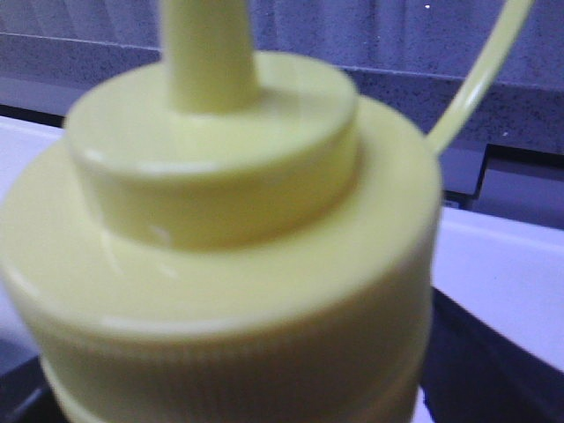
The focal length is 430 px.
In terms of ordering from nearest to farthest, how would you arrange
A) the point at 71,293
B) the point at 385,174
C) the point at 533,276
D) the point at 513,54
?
the point at 71,293 < the point at 385,174 < the point at 533,276 < the point at 513,54

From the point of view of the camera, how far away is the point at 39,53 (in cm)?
40.5

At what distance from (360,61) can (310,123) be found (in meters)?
0.25

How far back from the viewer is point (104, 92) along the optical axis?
2.65 inches

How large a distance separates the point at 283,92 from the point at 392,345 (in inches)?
1.64

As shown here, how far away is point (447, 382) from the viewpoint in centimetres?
9.4

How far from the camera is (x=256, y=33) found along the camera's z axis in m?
0.36

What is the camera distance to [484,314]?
0.24 meters

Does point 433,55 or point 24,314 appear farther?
point 433,55

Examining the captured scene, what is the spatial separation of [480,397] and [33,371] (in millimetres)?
80

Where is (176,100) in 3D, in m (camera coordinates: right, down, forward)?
(-0.015, -0.014, 0.062)

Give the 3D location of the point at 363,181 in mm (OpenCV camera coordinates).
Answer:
(13, -3, 69)

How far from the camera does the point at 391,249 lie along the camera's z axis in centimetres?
6.0

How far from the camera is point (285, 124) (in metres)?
0.06

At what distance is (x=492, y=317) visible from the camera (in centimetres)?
23.8

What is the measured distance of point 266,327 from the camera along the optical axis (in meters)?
0.05

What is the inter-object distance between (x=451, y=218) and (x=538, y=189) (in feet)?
0.19

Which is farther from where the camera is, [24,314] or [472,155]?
[472,155]

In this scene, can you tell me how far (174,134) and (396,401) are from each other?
0.06 metres

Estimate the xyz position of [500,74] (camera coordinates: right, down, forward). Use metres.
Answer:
(0.132, -0.076, 0.261)

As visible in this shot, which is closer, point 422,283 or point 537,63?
point 422,283

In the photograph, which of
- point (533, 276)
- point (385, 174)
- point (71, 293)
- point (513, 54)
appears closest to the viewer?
point (71, 293)
